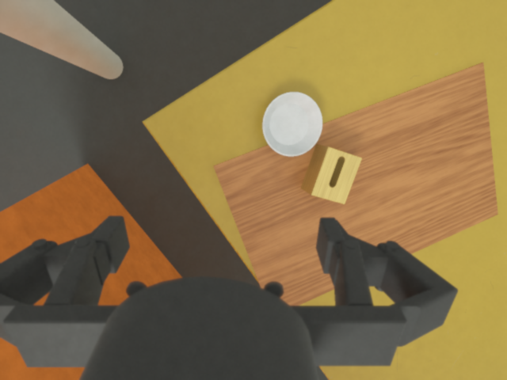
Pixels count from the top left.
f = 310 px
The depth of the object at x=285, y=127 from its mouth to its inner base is 0.014 metres.
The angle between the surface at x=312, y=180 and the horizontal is 89°.
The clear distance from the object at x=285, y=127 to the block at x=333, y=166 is 0.009 metres.
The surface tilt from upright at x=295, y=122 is 90°.
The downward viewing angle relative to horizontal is 71°.
